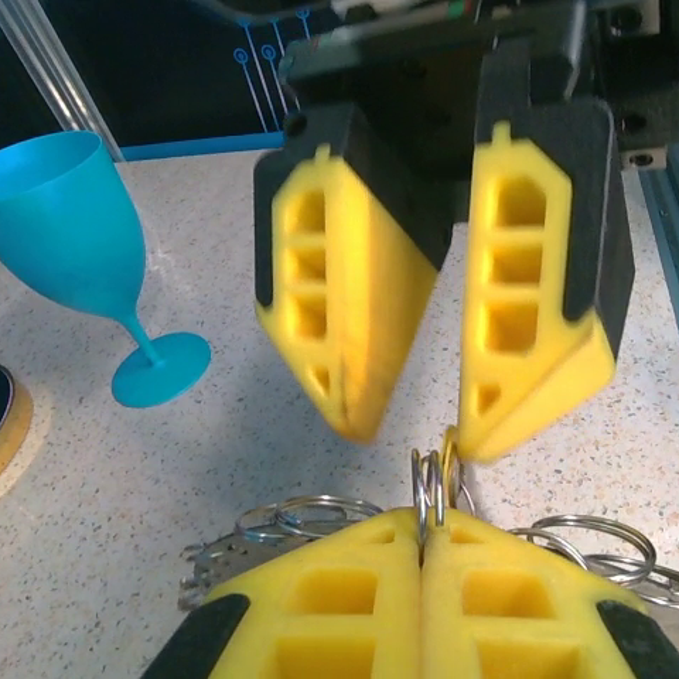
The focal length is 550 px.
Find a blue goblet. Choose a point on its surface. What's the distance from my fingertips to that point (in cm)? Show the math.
Where the fingertips would meet: pixel (421, 541), depth ≈ 9.3 cm
Blue goblet: pixel (44, 201), depth ≈ 27.5 cm
Forward = object depth - fingertip depth = 27.5 - 9.3 = 18.2 cm
Right of the fingertips ≈ -18.8 cm
Down from the fingertips ≈ -10.4 cm
Total distance = sqrt(forward^2 + right^2 + down^2) = sqrt(18.2^2 + (-18.8)^2 + (-10.4)^2) = 28.2 cm
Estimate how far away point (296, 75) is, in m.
0.128
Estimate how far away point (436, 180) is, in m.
0.156
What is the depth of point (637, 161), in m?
0.145
